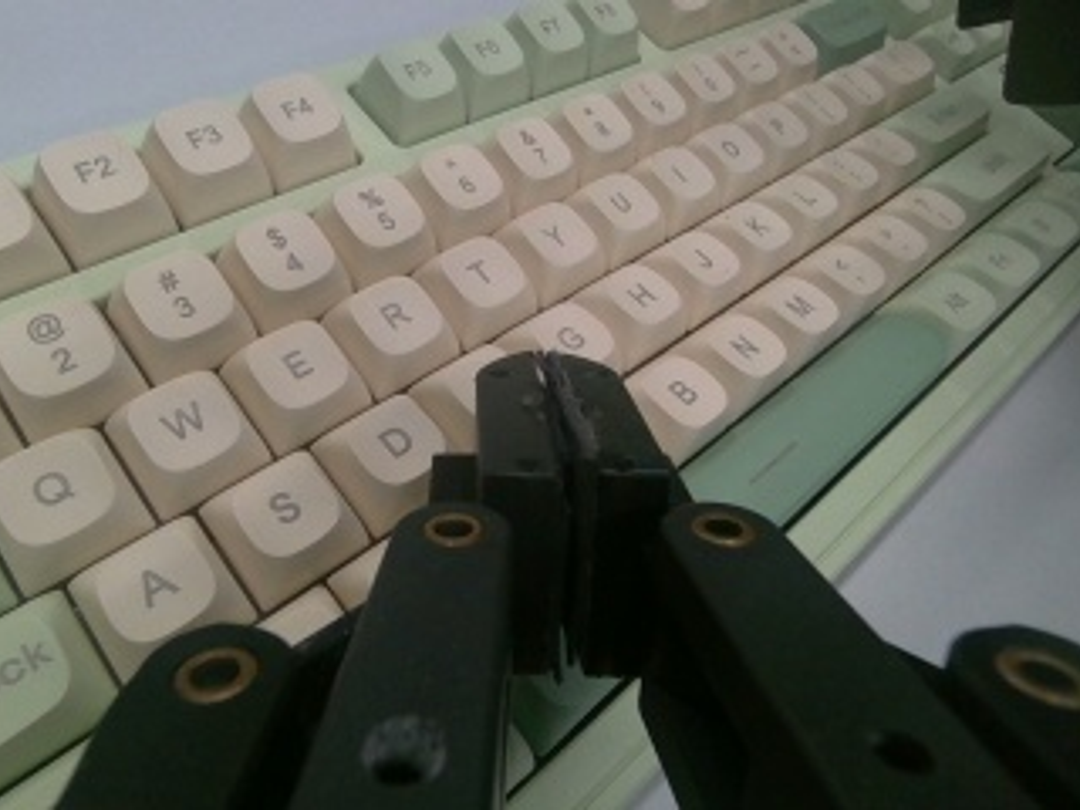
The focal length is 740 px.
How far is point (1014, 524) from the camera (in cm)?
16.2
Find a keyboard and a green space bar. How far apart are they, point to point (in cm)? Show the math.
Keyboard: at (119, 352), depth ≈ 10.6 cm
Green space bar: at (781, 453), depth ≈ 12.4 cm
Gap across the image ≈ 10.5 cm
Depth gap = 12.4 − 10.6 = 1.8 cm
Straight-line distance = √(gap across the image² + depth gap²) = √(10.5² + 1.8²) = 10.7 cm
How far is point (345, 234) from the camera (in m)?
0.126
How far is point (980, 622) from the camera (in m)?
0.147
